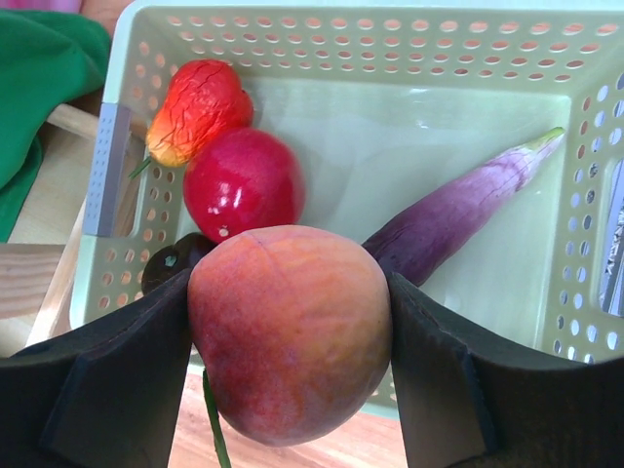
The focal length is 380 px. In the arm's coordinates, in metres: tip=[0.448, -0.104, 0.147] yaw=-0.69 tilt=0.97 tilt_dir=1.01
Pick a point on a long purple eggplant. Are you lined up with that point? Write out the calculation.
Long purple eggplant: pixel (427, 233)
Going straight down, the gripper lands at: (292, 281)
Gap right in the image ≈ 0.062 m
Gap up in the image ≈ 0.025 m
Image right, in the arm's axes = (cos(yaw), sin(yaw)) = (cos(-0.69), sin(-0.69)) = (0.771, -0.637)
Image up, in the arm's axes = (-sin(yaw), cos(yaw)) = (0.637, 0.771)
Move = gap right · image right + gap up · image up = 0.062 · (0.771, -0.637) + 0.025 · (0.637, 0.771) = (0.064, -0.020) m
Goal = tip + move = (0.448, -0.104) + (0.064, -0.020) = (0.512, -0.124) m
Distance to move = √(0.064² + (-0.020)²) = 0.067 m
Lined up (within 0.02 m)? 0.067 ≥ 0.02, so no
